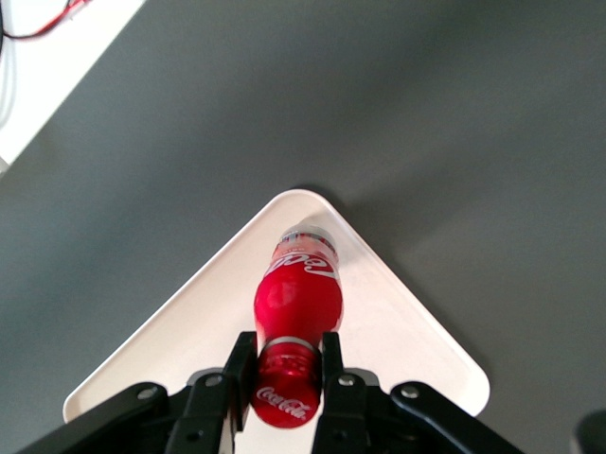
How far does the camera sit from the tray at (189, 331)? (Unit: mm) Leave out the unit.
355

Looking at this photo, what's the depth of the point at (389, 18)? (Unit: mm) Leave out the unit.
288

Between the point at (352, 249) and the point at (300, 371), which is nearer the lens?
point at (300, 371)

Find the depth of the point at (117, 36). (Unit: mm) Leave out the unit.
318

Give me the range from the camera to the point at (344, 130). (Unit: mm) Leave out the unit.
307

For the log: distance between the point at (344, 130) and the tray at (189, 331)? (Unit: mm) Leave out the unit.
240

What is the distance between the camera and the point at (424, 95)? (Unit: mm) Leave out the unit.
294

Depth reading at the point at (254, 183)? (Unit: mm) Leave out the unit.
324

